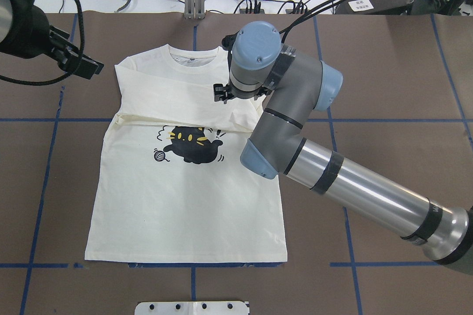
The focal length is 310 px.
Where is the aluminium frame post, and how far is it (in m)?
(194, 9), 0.991 m
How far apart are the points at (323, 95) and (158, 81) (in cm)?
55.8
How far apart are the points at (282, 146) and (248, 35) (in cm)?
19.2
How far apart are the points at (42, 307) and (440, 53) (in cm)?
136.0
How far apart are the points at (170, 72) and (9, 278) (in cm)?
69.9
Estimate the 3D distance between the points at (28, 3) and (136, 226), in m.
0.555
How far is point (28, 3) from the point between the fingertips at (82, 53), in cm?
17.5
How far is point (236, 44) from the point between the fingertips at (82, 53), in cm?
27.2
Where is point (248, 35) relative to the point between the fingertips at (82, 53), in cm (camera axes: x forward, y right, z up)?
-4.9, 28.7, 1.3
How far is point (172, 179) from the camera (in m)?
0.831
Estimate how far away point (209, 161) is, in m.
0.853
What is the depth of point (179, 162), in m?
0.849
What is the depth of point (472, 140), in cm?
88.8
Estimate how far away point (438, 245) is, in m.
0.474
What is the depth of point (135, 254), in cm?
75.9
